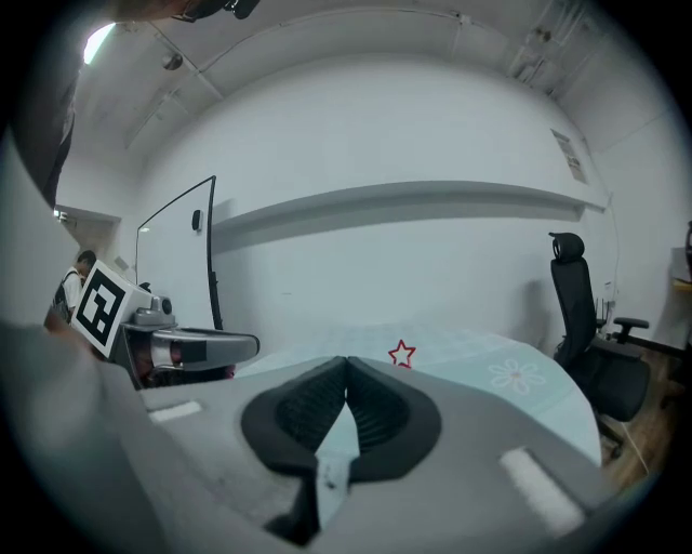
Q: If I'm looking through this camera, how far away is the point at (358, 280)? In centimeters, please.
A: 91.0
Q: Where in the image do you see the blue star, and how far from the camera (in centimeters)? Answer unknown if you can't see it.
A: unknown
Q: Locate a star and estimate the distance from the camera (centimeters). Answer unknown if you can't see it.
A: (402, 354), 22.2 centimeters
